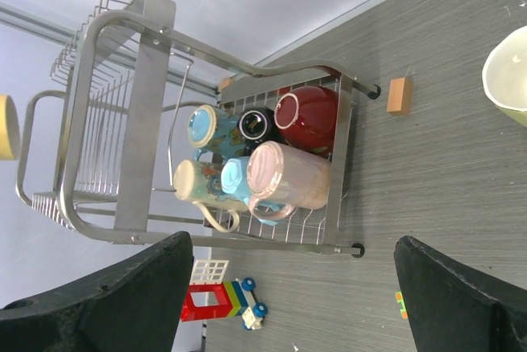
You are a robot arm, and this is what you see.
Q1. How far in front of the tool tip does the small wooden block located at column 402, row 83 sit along the gripper's pointing direction, ignoring sideways offset?
a: 18.9 cm
b: 9.5 cm
c: 37.6 cm
A1. c

Q2. Compute the lateral displacement of the small wooden block located at column 402, row 83 from the center of the fingertips.
a: right: 15.6 cm
b: left: 15.6 cm
A2. a

